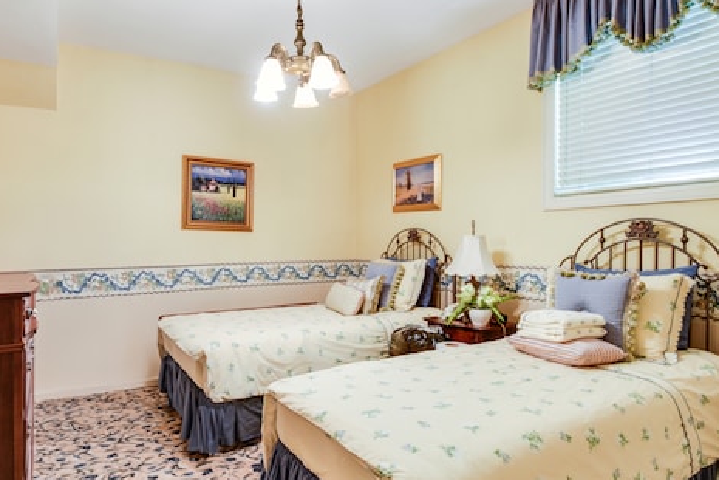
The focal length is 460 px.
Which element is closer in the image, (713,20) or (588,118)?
(713,20)

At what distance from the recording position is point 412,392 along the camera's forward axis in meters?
1.84

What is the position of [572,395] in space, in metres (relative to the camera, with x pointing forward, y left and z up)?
(1.82, -0.81, -0.59)

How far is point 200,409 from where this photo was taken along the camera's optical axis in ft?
8.83

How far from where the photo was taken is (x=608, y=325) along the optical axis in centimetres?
240

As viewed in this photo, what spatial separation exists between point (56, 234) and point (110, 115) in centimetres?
107

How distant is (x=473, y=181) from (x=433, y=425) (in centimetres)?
259

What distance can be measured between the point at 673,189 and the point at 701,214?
0.19 metres

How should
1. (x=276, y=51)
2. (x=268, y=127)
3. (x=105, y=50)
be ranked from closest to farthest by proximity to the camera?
(x=276, y=51)
(x=105, y=50)
(x=268, y=127)

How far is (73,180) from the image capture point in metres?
3.57

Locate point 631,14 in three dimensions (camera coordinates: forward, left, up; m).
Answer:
(2.72, -1.53, 1.27)

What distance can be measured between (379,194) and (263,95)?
8.08 feet

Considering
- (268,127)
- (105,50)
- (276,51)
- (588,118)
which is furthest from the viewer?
(268,127)

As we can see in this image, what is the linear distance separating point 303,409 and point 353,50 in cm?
319

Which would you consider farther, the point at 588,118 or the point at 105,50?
the point at 105,50

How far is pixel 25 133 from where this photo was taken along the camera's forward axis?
3.39m

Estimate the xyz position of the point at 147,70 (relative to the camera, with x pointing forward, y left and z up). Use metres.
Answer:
(3.90, 1.84, 1.47)

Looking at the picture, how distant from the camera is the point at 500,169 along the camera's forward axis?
356 centimetres

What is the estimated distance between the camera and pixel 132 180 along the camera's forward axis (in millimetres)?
3814

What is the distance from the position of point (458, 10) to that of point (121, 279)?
3.35 meters

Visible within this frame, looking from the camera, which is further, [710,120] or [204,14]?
[204,14]

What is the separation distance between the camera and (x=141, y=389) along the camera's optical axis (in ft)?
12.3

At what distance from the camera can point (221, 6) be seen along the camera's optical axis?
10.3 ft
